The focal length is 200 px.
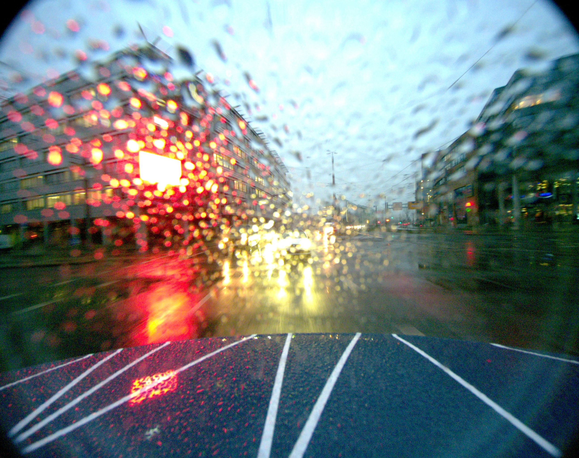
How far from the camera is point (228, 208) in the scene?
113 feet

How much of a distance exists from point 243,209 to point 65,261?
28005 mm

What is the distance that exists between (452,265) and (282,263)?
21.8 ft

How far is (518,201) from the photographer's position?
3688 centimetres

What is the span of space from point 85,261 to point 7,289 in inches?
232

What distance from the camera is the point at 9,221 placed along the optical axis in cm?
3214

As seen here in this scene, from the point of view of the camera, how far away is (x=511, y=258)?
8.26 m

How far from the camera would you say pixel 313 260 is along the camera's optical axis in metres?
9.96

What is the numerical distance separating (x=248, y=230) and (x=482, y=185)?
60943 millimetres

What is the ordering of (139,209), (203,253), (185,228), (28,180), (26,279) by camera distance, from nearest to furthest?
(26,279), (203,253), (139,209), (185,228), (28,180)

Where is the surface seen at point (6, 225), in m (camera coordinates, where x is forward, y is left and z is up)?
(32.77, 45.76, 0.94)

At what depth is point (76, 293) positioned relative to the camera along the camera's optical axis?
5945 millimetres

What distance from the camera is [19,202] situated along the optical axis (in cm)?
3155

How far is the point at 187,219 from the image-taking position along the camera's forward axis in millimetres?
28516

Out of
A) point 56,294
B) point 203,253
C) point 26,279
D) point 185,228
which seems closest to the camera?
point 56,294

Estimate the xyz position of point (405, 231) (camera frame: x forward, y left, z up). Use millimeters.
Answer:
(35065, -19856, 44)

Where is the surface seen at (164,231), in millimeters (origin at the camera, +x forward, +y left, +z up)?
(30983, 19248, -39)

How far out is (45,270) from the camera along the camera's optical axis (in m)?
10.2

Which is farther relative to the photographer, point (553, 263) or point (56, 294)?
point (553, 263)

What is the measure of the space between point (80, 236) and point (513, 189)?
233ft

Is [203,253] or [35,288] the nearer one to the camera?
[35,288]

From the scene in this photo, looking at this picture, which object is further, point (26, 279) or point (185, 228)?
point (185, 228)

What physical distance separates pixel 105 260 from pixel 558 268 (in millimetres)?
21017
